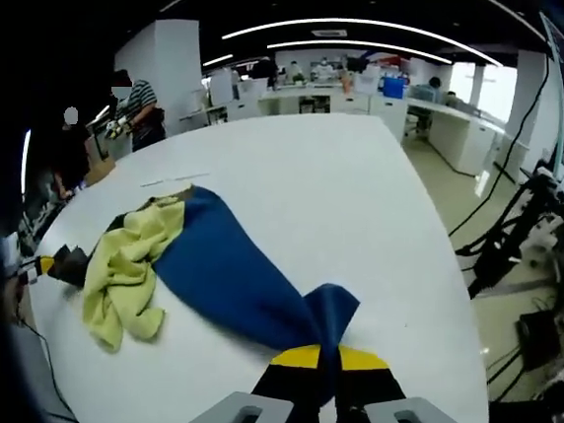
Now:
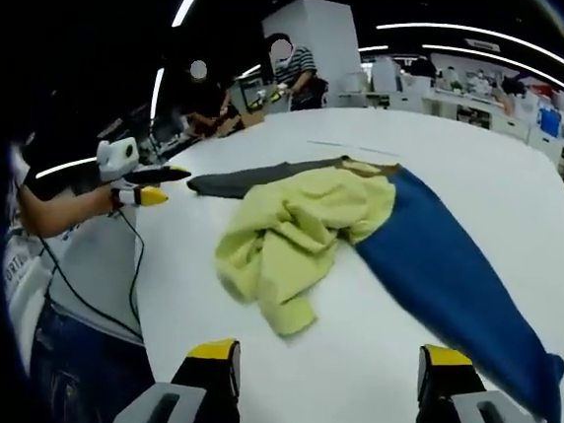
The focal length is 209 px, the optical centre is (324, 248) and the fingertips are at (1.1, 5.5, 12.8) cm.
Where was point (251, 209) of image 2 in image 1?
[92, 275]
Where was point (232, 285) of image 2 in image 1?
[104, 342]
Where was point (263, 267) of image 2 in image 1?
[116, 306]
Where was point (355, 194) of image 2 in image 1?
[155, 225]
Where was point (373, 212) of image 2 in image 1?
[169, 236]
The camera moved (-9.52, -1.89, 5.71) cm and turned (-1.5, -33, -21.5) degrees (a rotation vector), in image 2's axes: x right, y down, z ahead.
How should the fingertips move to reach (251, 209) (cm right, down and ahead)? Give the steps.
Same point in image 1: (92, 275)
Lens distortion: too large to triangulate
Depth by eye: about 23.6 cm
Right of the camera: about -8.6 cm
Down from the camera: about -4.6 cm
Offset = (right, down, depth) - fingertips = (-8.6, -4.6, 23.6) - (1.1, 5.5, 12.8) = (-9.7, -10.1, 10.8) cm
Between the fingers? no
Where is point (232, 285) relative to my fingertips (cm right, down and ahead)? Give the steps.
Same point in image 1: (104, 342)
Lens distortion: too large to triangulate
Depth by eye: about 22.8 cm
Right of the camera: about -10.9 cm
Down from the camera: about 4.4 cm
Offset = (right, down, depth) - fingertips = (-10.9, 4.4, 22.8) - (1.1, 5.5, 12.8) = (-12.0, -1.1, 10.0) cm
Between the fingers? no
